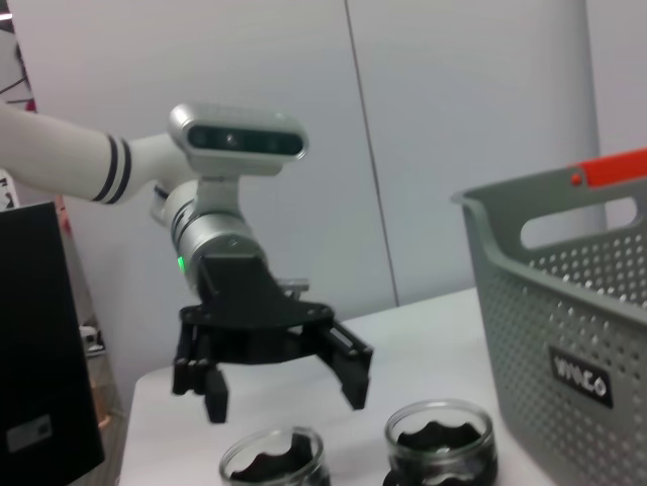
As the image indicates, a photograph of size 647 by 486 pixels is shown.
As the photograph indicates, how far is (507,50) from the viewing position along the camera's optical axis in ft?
2.802

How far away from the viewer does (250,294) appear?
418 mm

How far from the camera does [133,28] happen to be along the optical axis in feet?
2.445

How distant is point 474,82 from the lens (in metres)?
0.855

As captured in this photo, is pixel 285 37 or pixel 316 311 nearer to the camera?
pixel 316 311

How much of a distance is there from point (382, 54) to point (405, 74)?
42mm

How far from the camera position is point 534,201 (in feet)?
1.693

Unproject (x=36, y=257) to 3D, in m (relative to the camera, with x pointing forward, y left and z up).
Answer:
(0.682, 0.323, -0.013)

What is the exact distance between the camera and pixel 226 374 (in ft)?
2.414

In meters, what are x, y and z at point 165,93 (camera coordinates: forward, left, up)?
(0.765, 0.204, 0.189)

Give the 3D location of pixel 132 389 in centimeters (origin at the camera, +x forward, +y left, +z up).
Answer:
(79.4, 25.3, -18.4)

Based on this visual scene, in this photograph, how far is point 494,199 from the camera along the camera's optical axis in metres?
0.504

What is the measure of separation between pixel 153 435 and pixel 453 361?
31.5 cm

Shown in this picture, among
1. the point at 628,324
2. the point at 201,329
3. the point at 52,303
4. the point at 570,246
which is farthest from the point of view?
the point at 52,303

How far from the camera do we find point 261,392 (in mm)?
663

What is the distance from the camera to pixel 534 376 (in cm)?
41.0

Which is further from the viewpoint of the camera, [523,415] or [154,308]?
[154,308]

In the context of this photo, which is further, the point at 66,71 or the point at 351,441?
the point at 66,71

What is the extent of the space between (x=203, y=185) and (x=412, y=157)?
436mm

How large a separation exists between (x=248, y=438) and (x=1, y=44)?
2013 millimetres

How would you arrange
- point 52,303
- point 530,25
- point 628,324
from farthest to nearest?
point 530,25, point 52,303, point 628,324

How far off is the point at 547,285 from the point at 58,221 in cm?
55.8

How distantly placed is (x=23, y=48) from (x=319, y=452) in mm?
597
